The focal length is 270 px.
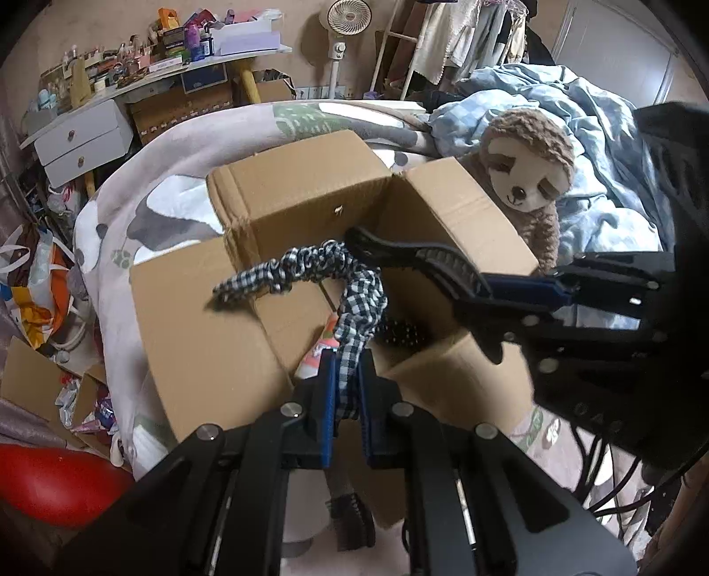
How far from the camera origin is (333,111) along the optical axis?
40.3 centimetres

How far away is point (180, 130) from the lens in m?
0.340

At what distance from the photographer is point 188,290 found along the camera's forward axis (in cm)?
16.6

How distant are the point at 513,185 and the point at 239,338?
304mm

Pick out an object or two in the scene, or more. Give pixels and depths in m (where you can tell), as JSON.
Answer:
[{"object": "black-and-white checked hair band", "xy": [310, 270]}, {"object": "dark brush", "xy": [401, 332], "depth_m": 0.320}]

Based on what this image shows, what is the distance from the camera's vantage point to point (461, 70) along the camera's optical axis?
86.1 centimetres

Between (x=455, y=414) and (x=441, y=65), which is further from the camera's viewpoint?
(x=441, y=65)

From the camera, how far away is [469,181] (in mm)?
258

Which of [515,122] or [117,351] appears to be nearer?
[515,122]

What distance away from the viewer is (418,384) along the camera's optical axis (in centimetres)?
17.4

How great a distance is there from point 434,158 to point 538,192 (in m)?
0.305

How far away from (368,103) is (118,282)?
56.2 centimetres

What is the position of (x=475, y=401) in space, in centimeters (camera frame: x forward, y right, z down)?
(16.9, 9.2, 8.4)

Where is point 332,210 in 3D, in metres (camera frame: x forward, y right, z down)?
(0.253, -0.014, -0.070)

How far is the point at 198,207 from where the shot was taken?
0.377m

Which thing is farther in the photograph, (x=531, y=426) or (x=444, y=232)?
(x=531, y=426)

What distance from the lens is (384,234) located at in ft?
1.050

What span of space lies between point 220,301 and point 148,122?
3.910ft
